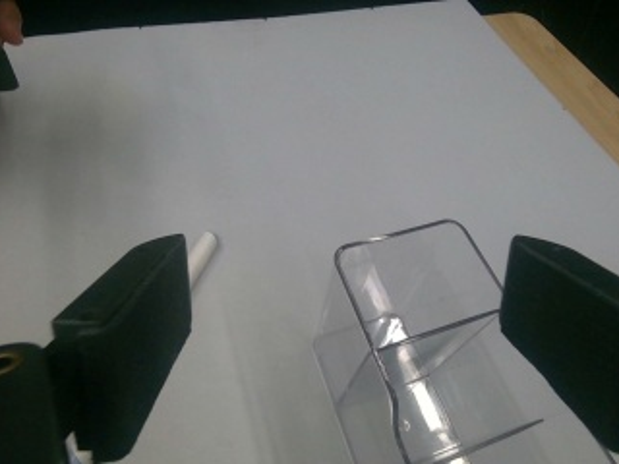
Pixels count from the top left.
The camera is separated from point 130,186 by 0.309 metres.
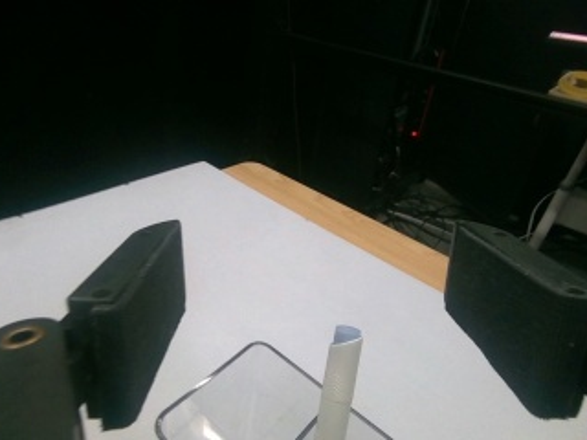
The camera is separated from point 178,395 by 0.268 metres.
